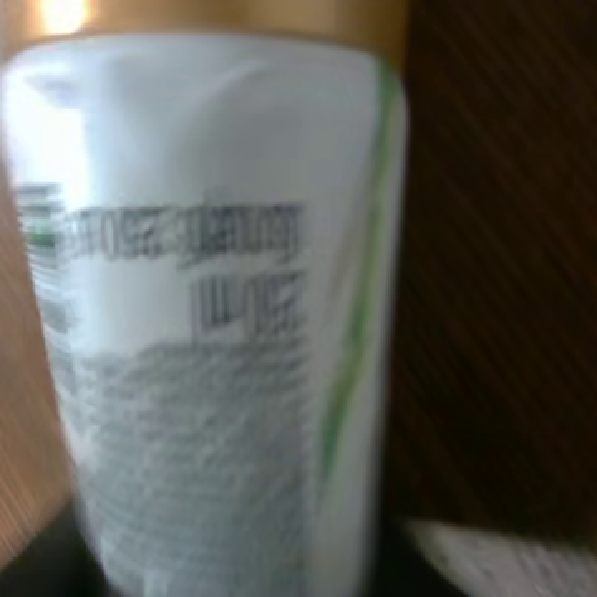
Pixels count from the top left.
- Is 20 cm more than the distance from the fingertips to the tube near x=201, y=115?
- Yes.
